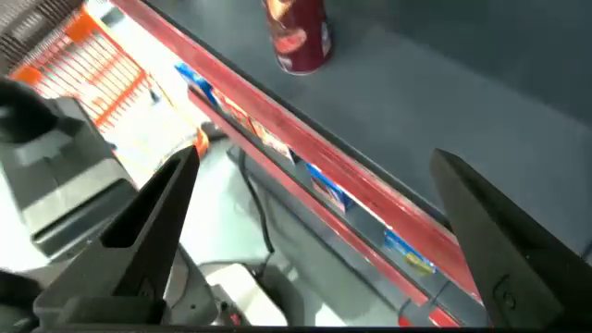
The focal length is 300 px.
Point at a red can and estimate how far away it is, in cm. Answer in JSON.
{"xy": [297, 18], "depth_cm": 28.0}
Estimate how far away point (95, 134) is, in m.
0.54
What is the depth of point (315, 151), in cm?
31.4
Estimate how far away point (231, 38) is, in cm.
40.1
